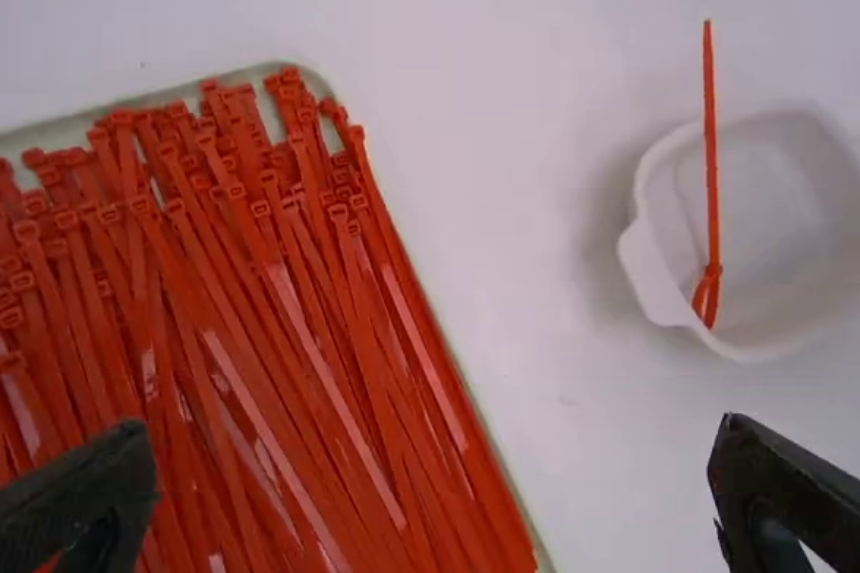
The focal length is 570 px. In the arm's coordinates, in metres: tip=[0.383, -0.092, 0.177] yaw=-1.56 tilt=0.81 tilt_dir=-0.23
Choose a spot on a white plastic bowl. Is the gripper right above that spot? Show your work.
White plastic bowl: pixel (800, 222)
Where the gripper would land: (337, 436)
Error right in the image ~ 0.323 m
Error up in the image ~ 0.142 m
Image right, in the arm's axes = (cos(yaw), sin(yaw)) = (cos(-1.56), sin(-1.56)) = (0.011, -1.000)
Image up, in the arm's axes = (-sin(yaw), cos(yaw)) = (1.000, 0.011)
Move = error right * image right + error up * image up = 0.323 * (0.011, -1.000) + 0.142 * (1.000, 0.011) = (0.146, -0.321) m
Target = tip + move = (0.383, -0.092) + (0.146, -0.321) = (0.529, -0.413) m
Length of the move = sqrt(0.146**2 + (-0.321)**2) = 0.353 m
Lined up (within 0.02 m)? 0.353 >= 0.02, so no
